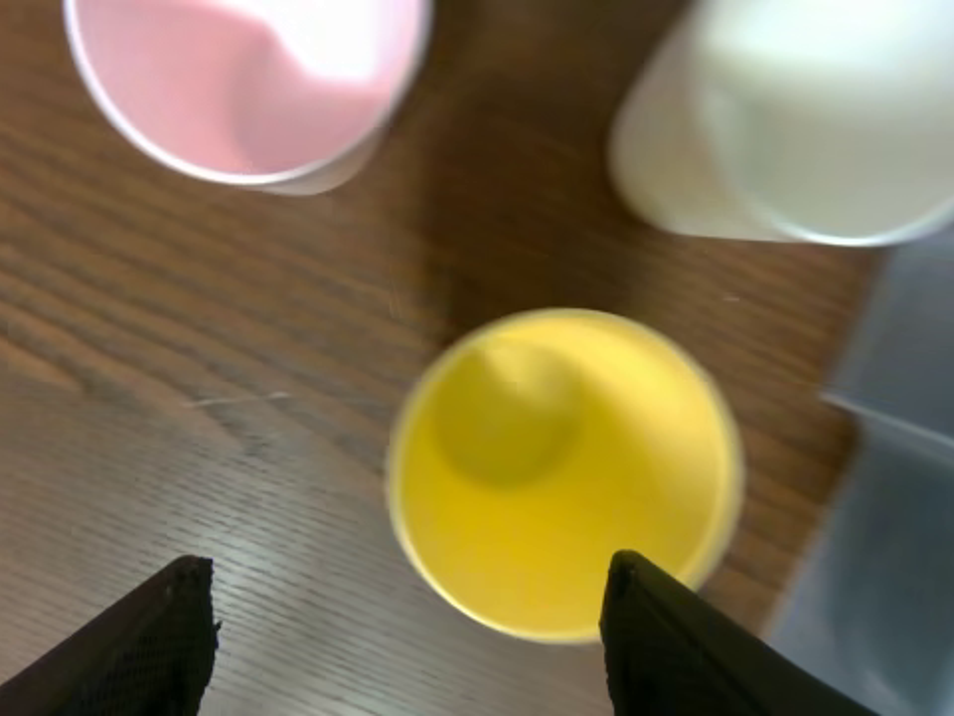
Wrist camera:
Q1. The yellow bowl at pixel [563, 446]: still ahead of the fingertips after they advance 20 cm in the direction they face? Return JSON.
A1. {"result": false}

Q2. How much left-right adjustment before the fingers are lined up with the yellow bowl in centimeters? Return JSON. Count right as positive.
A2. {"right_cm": 5.8}

